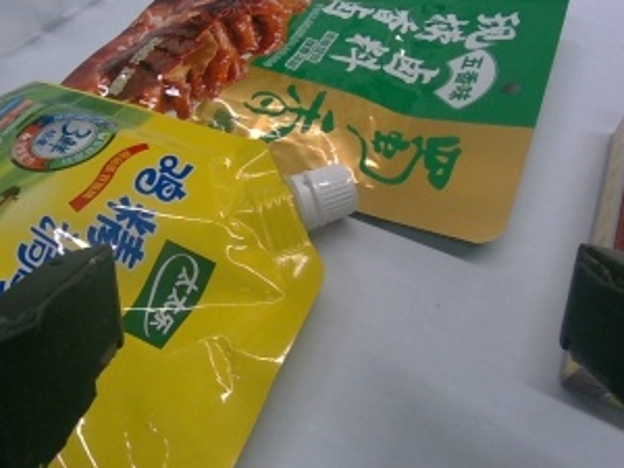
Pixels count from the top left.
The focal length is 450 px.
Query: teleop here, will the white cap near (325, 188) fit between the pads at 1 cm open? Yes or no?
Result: No.
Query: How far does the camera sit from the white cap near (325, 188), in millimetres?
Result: Roughly 158 mm from the viewpoint.
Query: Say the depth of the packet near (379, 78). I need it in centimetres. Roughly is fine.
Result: I'd estimate 21 cm.
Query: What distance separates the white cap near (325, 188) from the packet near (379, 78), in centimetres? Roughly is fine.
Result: Best guess: 8 cm.
